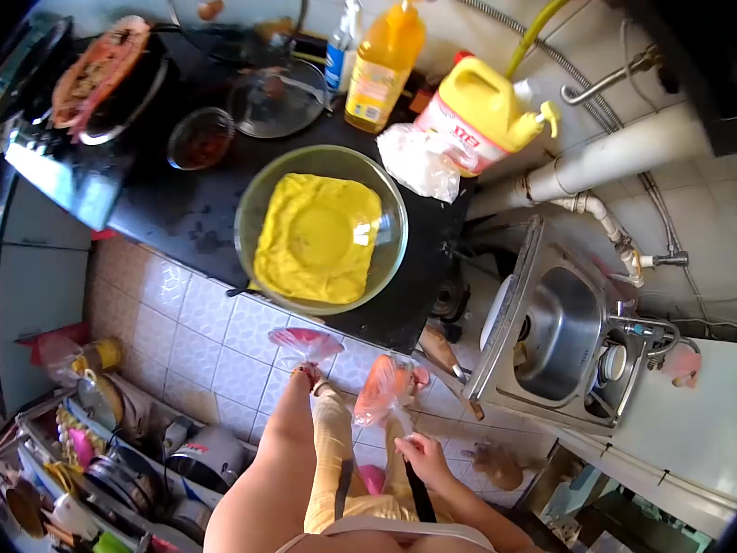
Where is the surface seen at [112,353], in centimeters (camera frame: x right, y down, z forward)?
(-131.3, 38.0, 96.8)

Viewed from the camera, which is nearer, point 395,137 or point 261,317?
point 395,137

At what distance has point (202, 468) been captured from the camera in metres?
0.895

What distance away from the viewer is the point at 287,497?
0.803 ft

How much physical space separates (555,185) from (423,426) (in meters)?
1.221

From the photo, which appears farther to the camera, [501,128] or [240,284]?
[240,284]

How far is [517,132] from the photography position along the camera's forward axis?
0.312m

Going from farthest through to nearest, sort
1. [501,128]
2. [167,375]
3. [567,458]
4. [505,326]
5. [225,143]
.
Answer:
[567,458] > [167,375] > [505,326] > [225,143] > [501,128]

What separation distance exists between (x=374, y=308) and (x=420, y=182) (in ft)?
0.746

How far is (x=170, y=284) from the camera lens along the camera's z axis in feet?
3.425

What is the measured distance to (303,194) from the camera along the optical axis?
1.437 ft

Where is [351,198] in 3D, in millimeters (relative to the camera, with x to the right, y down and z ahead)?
(-27, -127, 447)

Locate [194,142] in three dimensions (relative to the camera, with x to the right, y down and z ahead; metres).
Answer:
(-0.315, -0.248, 0.405)

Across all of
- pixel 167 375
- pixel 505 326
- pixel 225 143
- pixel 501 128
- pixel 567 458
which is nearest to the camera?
pixel 501 128

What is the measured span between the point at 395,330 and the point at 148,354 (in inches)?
49.37

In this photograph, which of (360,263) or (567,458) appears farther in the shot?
(567,458)

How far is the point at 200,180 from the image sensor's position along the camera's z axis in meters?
0.413

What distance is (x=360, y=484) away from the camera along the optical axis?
57.4cm

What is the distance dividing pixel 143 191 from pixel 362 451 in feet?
4.530

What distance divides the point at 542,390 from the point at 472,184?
0.578 m

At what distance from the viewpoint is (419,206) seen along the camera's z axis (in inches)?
19.10

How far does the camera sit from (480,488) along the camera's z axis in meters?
1.314

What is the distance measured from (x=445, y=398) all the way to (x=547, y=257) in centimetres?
99.4
